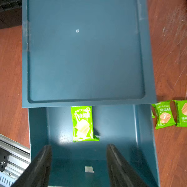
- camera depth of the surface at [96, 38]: 15 cm
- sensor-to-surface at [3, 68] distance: 39 cm
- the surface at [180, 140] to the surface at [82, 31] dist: 40 cm
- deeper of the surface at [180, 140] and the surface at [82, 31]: the surface at [180, 140]
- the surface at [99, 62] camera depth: 15 cm
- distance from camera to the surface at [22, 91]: 15 cm
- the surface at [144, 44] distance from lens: 14 cm
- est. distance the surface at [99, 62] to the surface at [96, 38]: 3 cm
